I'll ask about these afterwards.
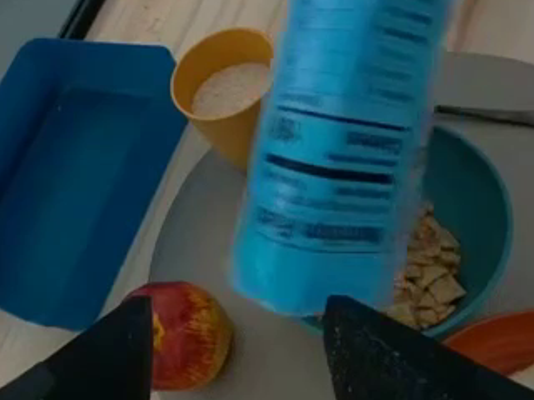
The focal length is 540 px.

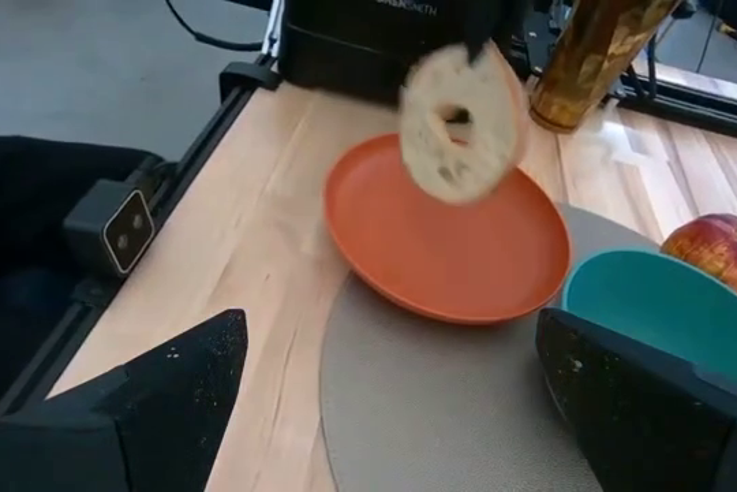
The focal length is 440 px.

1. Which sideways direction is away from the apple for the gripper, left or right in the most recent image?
Left
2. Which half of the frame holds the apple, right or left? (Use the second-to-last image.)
Left
